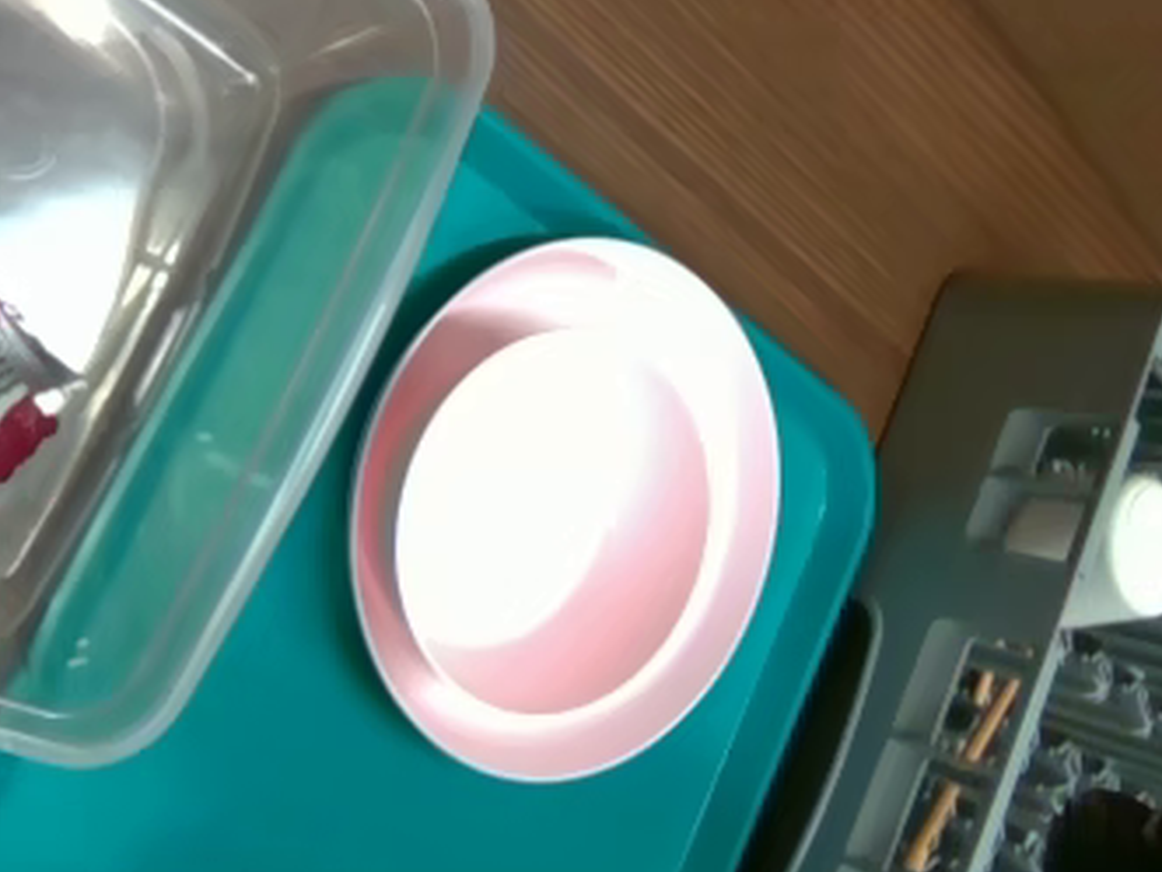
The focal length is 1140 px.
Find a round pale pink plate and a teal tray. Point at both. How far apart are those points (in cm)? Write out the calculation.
Round pale pink plate: pixel (600, 288), depth ≈ 39.0 cm
Teal tray: pixel (288, 817), depth ≈ 35.9 cm
Offset in the image plane ≈ 19.8 cm
Depth offset = 39.0 - 35.9 = 3.1 cm
Total distance = sqrt(offset in the image plane^2 + depth offset^2) = sqrt(19.8^2 + 3.1^2) = 20.0 cm
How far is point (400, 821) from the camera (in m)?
0.384
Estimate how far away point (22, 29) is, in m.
0.290
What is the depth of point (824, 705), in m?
0.479
